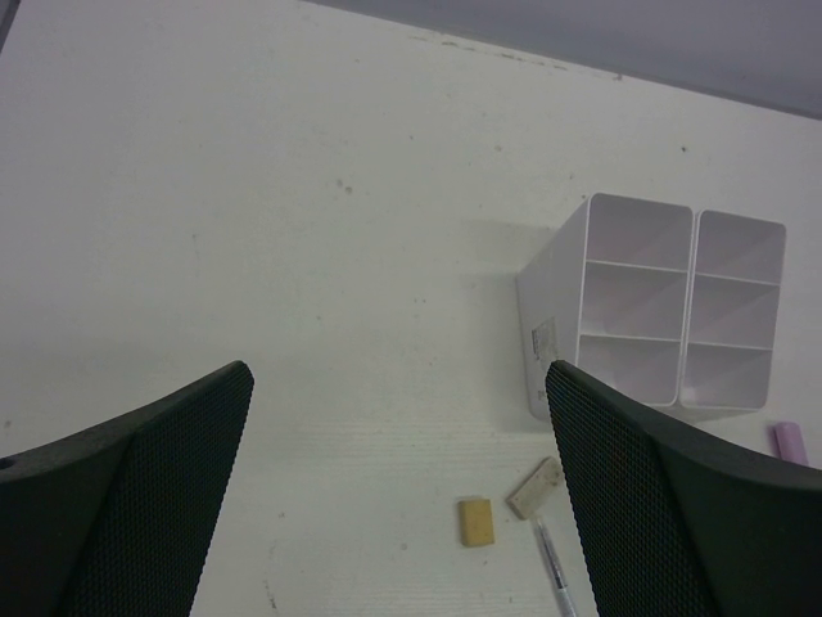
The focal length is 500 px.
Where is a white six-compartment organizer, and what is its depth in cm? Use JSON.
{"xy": [655, 296], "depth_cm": 41.8}
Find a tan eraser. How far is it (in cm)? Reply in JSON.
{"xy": [527, 500], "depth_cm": 39.4}
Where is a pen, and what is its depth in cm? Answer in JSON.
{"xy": [549, 555], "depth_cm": 39.1}
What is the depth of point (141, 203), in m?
0.413
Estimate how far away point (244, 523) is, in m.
0.346
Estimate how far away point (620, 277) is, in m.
0.395
